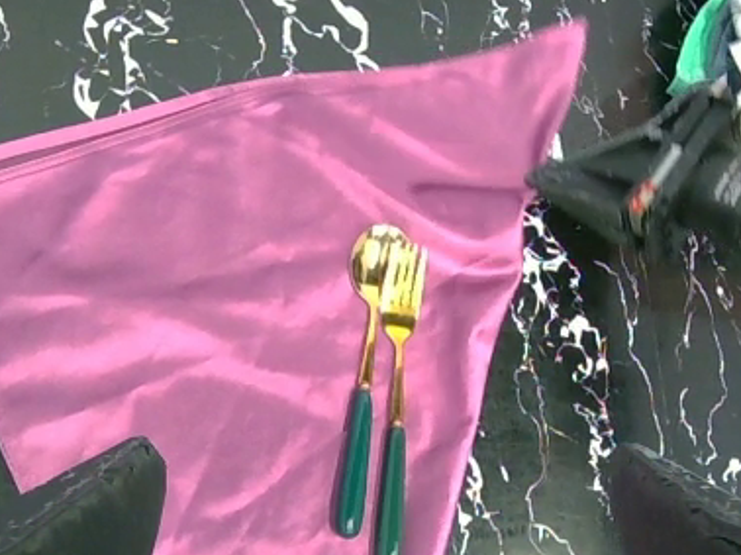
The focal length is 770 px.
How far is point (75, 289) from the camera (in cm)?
39.8
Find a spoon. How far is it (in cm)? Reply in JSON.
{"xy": [369, 259], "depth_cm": 46.2}
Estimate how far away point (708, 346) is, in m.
0.55
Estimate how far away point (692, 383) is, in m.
0.54
